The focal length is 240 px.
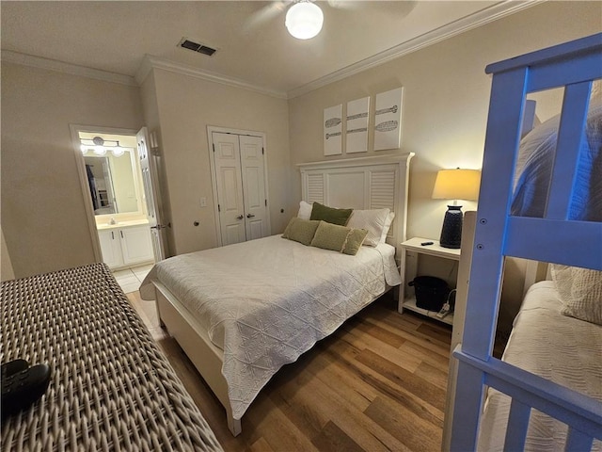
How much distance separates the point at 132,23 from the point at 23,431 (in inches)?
107

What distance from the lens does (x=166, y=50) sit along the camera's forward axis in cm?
242

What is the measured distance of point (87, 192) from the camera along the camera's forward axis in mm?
2826

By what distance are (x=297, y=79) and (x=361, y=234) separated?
230 centimetres

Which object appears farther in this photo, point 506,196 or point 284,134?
point 284,134

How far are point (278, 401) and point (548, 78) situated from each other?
194 cm

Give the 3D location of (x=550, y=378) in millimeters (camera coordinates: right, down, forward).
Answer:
(875, 532, 854)

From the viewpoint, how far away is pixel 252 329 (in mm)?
1406

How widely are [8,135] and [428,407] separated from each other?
4.25m

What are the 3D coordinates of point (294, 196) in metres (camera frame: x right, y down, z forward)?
(-0.10, -0.49, 4.04)

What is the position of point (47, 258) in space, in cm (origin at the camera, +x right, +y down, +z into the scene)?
(-279, 36, 268)

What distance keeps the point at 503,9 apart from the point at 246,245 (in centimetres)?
305

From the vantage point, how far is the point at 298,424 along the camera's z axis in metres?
1.44

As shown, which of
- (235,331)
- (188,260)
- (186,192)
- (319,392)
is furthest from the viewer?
(186,192)

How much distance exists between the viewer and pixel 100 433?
14.9 inches

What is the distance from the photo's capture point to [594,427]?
1.85 ft

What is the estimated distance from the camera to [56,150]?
2633mm

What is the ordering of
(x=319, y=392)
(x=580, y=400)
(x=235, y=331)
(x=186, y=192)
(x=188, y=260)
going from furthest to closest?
1. (x=186, y=192)
2. (x=188, y=260)
3. (x=319, y=392)
4. (x=235, y=331)
5. (x=580, y=400)

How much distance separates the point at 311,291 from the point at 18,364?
1.44 meters

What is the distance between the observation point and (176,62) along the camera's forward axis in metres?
2.66

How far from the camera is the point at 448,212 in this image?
2.24m

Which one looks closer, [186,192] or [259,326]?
[259,326]

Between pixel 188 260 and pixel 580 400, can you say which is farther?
pixel 188 260
